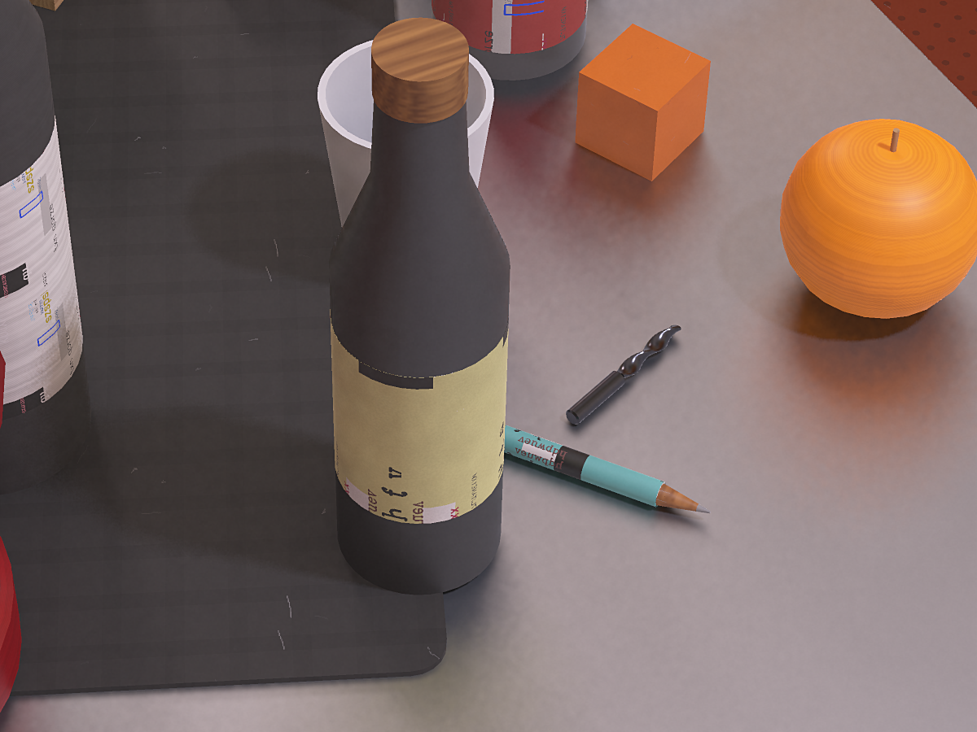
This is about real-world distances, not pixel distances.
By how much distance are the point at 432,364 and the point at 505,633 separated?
12.7 cm

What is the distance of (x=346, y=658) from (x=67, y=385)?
14.5 centimetres

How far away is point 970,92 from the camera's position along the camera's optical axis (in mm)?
2296

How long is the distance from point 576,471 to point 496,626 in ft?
0.245

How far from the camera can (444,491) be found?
0.977m

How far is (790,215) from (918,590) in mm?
160

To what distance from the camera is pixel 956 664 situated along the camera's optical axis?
3.291ft

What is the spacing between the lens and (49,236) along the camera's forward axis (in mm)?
977

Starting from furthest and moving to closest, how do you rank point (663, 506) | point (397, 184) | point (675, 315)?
point (675, 315) → point (663, 506) → point (397, 184)

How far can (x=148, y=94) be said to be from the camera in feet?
3.928

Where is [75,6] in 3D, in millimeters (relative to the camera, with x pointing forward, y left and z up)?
(1236, 180, 157)

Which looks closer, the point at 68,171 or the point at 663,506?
the point at 663,506

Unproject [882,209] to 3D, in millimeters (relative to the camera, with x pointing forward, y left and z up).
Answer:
(1067, -149, 59)

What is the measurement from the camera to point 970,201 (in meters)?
1.082

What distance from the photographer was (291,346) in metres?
1.099

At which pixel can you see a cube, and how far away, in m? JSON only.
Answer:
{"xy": [641, 102], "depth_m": 1.146}

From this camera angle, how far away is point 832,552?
3.403ft

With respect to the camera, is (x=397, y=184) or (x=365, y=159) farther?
(x=365, y=159)
